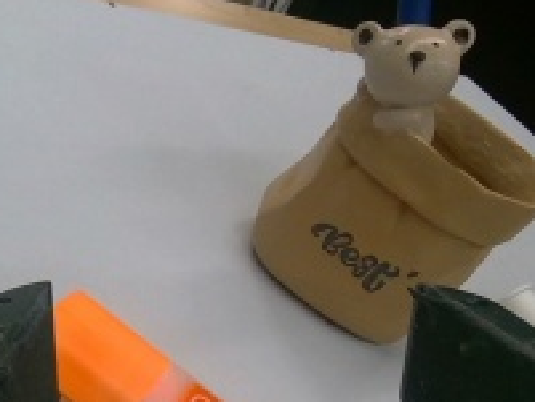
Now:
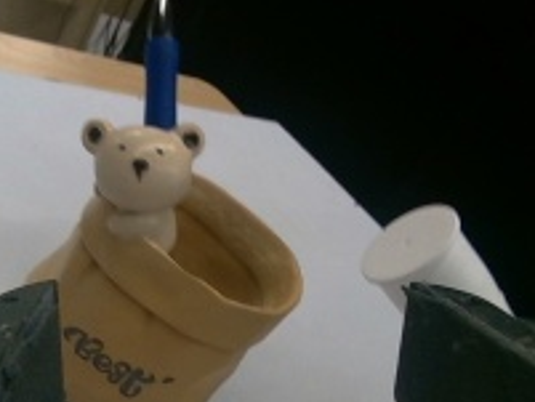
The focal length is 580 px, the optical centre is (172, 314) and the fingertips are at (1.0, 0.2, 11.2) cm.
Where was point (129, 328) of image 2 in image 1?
[381, 222]
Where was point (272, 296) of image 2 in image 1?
[524, 196]
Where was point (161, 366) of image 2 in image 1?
[408, 259]
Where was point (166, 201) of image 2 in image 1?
[432, 95]
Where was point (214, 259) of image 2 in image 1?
[460, 164]
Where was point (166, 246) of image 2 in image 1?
[428, 139]
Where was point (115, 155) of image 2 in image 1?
[389, 51]
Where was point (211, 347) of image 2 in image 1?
[463, 240]
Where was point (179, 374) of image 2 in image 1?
[425, 268]
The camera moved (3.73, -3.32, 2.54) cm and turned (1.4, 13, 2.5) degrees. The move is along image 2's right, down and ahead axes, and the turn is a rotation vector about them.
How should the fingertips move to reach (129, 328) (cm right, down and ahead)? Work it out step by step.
Same point in image 1: (381, 222)
Lens distortion: small
Corrected for the turn = (381, 222) rotated by (-1.4, -13, -2.5) degrees = (237, 235)
Parallax in x = 237 - 129 = 108 px
Pixels from centre = 237 - 172 = 65 px
Depth = (focal length × move right - pixels from centre × move ahead) / parallax = (580 × 3.73 - 65 × 2.54) / 108 = (2163.4 - 165.1) / 108 = 1998.3 / 108 = 18.5 cm
Right of the camera = (x - centre x) × depth / focal length = (129 - 172) × 18.5 / 580 = -1.4 cm
Down from the camera = (y - centre y) × depth / focal length = (328 - 314) × 18.5 / 580 = 0.4 cm
Offset = (right, down, depth) - fingertips = (-1.4, 0.4, 18.5) - (1.0, 0.2, 11.2) = (-2.4, 0.2, 7.3) cm
Would the fingertips close on that exact spot? no
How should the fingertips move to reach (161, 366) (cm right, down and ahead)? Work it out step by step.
Same point in image 1: (408, 259)
Lens distortion: small
Corrected for the turn = (408, 259) rotated by (-1.4, -13, -2.5) degrees = (263, 269)
Parallax in x = 263 - 161 = 102 px
Pixels from centre = 263 - 172 = 91 px
Depth = (focal length × move right - pixels from centre × move ahead) / parallax = (580 × 3.73 - 91 × 2.54) / 102 = (2163.4 - 231.14) / 102 = 1932.26 / 102 = 18.9 cm
Right of the camera = (x - centre x) × depth / focal length = (161 - 172) × 18.9 / 580 = -0.4 cm
Down from the camera = (y - centre y) × depth / focal length = (366 - 314) × 18.9 / 580 = 1.7 cm
Offset = (right, down, depth) - fingertips = (-0.4, 1.7, 18.9) - (1.0, 0.2, 11.2) = (-1.4, 1.5, 7.7) cm
Would the fingertips close on that exact spot? no
